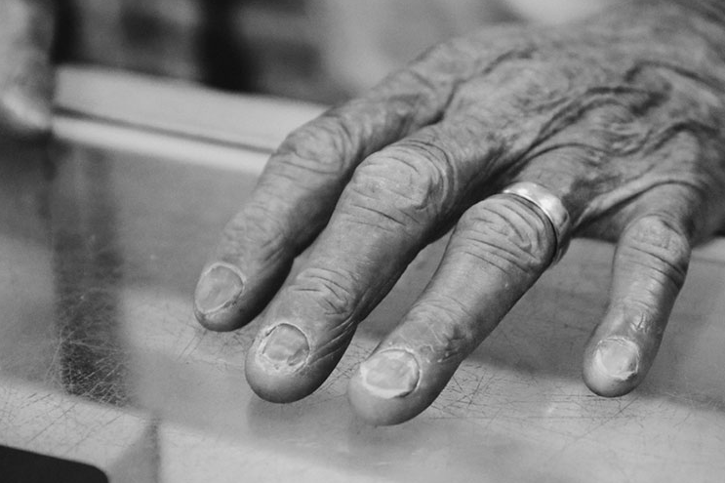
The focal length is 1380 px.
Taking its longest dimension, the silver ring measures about 0.8 in.
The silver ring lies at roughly 14.1 in from the camera.
